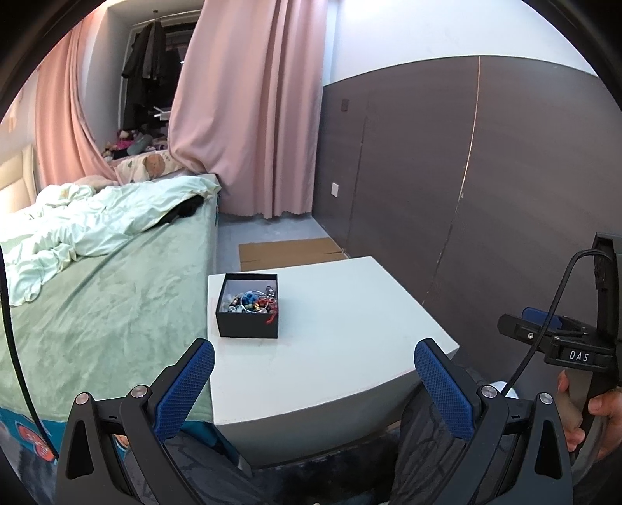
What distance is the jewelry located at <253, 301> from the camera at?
Approximately 17.3in
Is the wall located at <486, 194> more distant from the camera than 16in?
Yes
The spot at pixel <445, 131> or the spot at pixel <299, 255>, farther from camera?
The spot at pixel <299, 255>
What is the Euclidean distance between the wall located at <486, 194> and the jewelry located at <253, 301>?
Approximately 29.7in
